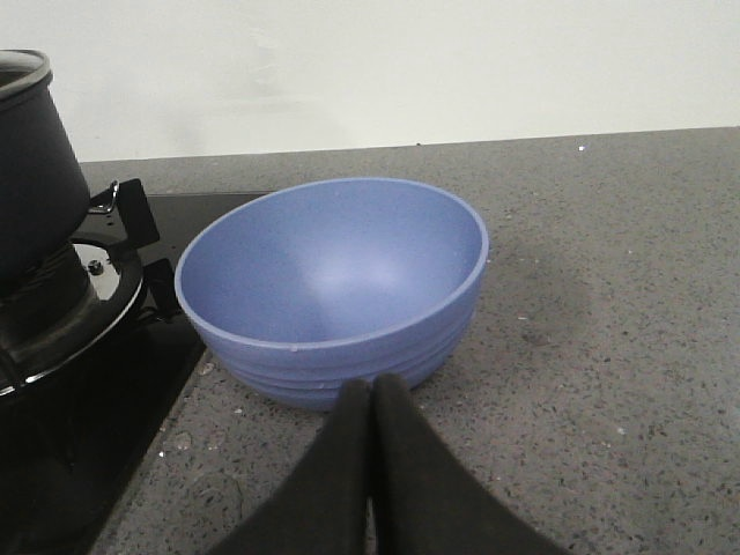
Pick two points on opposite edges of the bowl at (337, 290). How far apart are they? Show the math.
Physical size ≈ 12.9 cm
Opposite edges: (194, 328), (489, 251)
Size in pixels = √((489 − 194)² + (328 − 251)²) = 305 px
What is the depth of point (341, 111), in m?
0.56
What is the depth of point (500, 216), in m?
0.42
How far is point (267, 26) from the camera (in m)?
0.52
